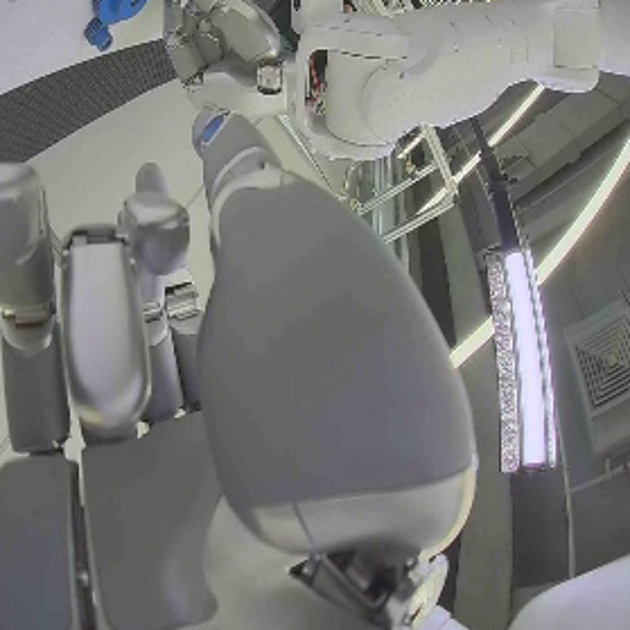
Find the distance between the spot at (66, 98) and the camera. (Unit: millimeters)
From where the picture was taken, the spot at (66, 98) is about 204 mm away.

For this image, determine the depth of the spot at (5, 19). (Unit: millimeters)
The z-distance from the camera to the spot at (5, 19) is 76 mm.

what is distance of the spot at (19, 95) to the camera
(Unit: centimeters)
From where the picture was taken, the spot at (19, 95) is about 14.0 cm away.

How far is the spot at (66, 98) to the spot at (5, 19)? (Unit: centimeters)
The estimated distance from the spot at (5, 19) to the spot at (66, 98) is 15.1 cm.

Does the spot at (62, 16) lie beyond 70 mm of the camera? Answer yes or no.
yes

